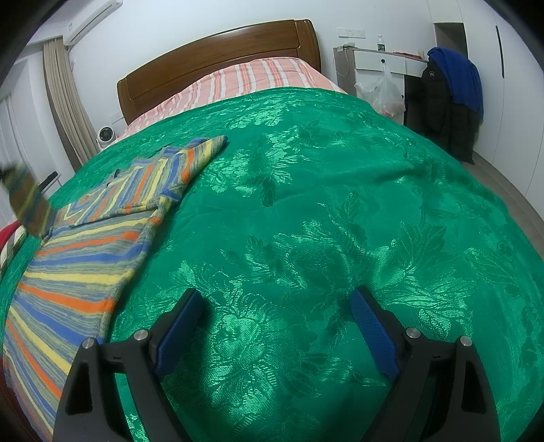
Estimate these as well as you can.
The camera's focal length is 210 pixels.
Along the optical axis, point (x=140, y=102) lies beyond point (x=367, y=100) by 266 mm.
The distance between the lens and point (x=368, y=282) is 107 mm.
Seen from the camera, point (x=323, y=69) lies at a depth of 1348 mm.
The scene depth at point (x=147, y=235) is 164 mm.
